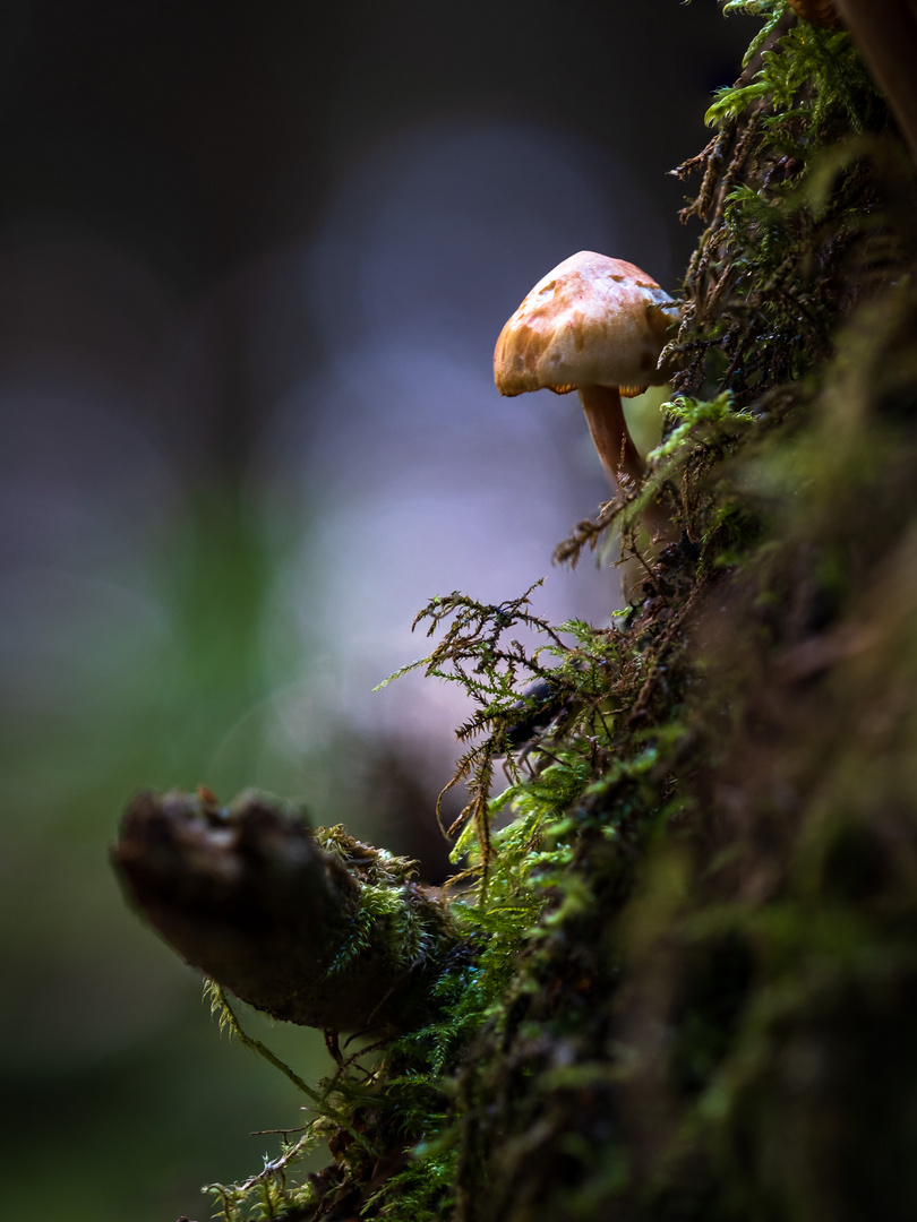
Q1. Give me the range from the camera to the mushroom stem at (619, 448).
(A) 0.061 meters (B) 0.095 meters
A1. B

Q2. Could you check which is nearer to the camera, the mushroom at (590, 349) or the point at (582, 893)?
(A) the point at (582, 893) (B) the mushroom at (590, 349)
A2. A

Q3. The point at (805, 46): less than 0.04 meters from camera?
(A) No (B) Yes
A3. A

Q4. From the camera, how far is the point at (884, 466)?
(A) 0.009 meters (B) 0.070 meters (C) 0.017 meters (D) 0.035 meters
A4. D

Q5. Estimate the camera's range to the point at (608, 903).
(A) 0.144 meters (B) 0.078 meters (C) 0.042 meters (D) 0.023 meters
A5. C

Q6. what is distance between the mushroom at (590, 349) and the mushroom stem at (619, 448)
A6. 0.016 meters

